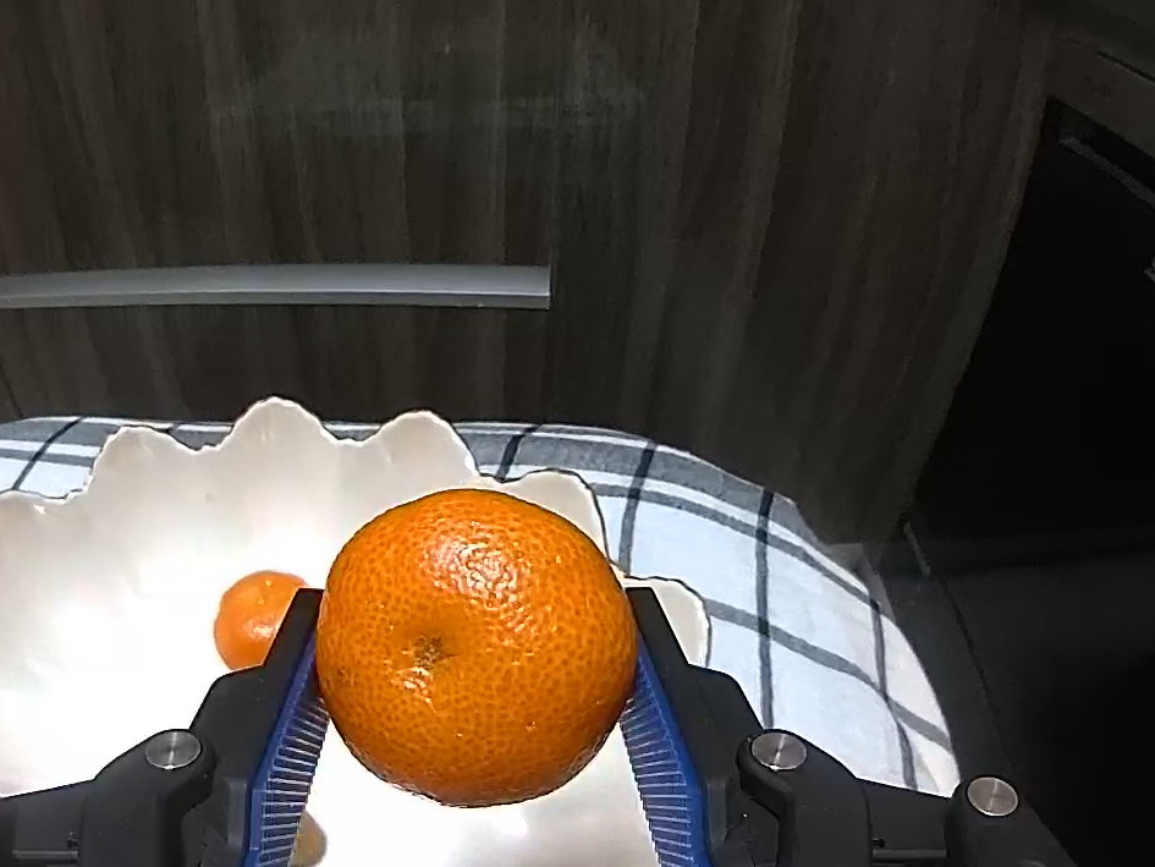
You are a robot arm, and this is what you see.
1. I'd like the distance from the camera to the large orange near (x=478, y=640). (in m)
Its depth is about 0.089 metres.
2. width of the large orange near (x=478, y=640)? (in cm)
It measures about 4.3 centimetres.
